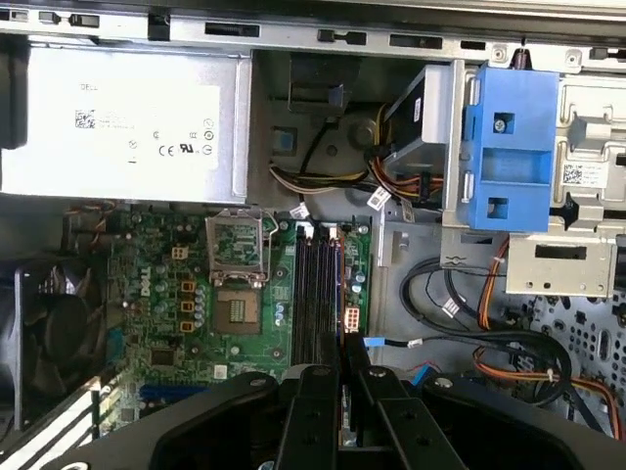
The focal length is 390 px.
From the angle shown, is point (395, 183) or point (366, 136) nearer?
point (395, 183)

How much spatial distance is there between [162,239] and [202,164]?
168 mm

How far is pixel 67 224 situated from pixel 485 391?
0.962 ft

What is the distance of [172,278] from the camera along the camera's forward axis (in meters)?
0.350

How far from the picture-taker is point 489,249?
313mm

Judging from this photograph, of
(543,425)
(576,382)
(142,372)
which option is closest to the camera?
(543,425)

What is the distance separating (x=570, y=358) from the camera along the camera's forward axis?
298 mm

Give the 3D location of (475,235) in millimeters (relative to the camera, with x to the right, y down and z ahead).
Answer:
(131, -3, 312)

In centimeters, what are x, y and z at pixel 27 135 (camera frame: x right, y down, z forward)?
(-15.0, -5.4, 20.0)

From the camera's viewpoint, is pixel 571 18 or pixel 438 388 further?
pixel 571 18

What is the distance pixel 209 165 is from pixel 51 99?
0.089 meters

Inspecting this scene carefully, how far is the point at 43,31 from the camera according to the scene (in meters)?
0.189

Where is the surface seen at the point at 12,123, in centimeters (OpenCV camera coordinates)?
(-15.6, -6.0, 19.8)

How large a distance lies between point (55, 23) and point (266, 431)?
21.2 cm

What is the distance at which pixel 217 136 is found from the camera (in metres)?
0.203

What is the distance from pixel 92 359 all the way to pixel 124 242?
0.350 ft

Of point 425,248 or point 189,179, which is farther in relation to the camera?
point 425,248

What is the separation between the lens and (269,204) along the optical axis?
1.121 ft

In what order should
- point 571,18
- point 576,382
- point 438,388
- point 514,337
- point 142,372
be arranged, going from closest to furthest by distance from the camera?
point 438,388 → point 571,18 → point 576,382 → point 514,337 → point 142,372

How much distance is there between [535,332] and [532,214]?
16.5 cm

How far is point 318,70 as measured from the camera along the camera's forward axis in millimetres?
203

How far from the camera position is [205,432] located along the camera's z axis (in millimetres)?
91

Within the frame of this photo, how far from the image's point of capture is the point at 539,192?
0.650 ft
